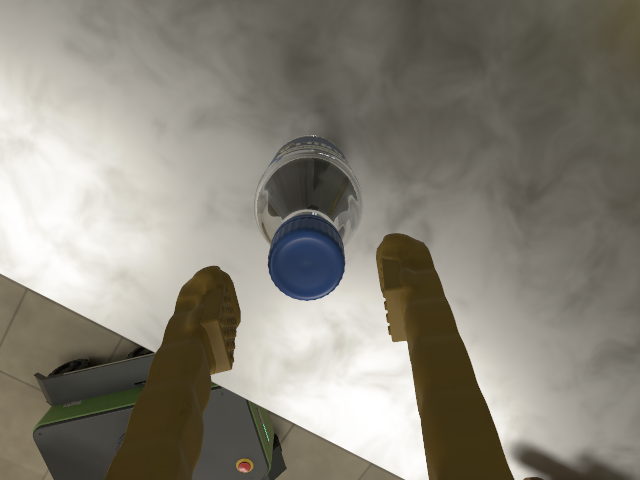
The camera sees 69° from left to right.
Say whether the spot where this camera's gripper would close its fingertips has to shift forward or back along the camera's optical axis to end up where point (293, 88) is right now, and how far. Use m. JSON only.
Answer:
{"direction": "forward", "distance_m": 0.215}

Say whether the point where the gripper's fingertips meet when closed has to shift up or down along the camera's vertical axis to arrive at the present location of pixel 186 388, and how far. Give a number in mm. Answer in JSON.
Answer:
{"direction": "down", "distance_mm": 18}

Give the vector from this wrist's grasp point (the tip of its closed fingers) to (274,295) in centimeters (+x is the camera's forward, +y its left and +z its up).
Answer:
(27.0, 3.8, -3.6)

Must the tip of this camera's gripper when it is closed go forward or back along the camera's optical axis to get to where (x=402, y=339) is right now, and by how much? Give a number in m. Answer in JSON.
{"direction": "back", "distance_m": 0.033}

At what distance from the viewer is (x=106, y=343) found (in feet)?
4.704

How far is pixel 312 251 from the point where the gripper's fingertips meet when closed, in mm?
15

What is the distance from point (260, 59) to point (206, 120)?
2.66 inches

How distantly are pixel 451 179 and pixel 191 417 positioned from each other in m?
0.354

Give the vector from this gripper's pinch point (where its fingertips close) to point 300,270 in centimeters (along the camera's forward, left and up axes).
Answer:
(1.1, 0.3, 0.4)

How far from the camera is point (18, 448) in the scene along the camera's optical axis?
60.70 inches

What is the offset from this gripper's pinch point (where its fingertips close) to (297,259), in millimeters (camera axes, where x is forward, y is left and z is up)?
(9, 4, 9)

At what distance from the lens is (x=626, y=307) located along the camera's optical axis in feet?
1.481

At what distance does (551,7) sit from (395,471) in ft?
1.532

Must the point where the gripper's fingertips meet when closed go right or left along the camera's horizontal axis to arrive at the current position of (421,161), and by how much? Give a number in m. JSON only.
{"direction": "right", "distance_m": 0.093}

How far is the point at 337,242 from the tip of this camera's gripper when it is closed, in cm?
2.2

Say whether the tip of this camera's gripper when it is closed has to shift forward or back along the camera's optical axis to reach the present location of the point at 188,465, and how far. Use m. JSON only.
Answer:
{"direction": "back", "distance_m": 0.076}

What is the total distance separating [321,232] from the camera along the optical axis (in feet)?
0.590

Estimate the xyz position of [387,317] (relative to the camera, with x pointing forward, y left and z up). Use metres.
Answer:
(0.140, -0.020, -0.023)

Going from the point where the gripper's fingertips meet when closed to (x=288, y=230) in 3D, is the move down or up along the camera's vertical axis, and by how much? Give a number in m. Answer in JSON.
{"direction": "up", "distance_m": 0.020}

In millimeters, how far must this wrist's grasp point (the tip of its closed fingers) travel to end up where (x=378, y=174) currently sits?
255
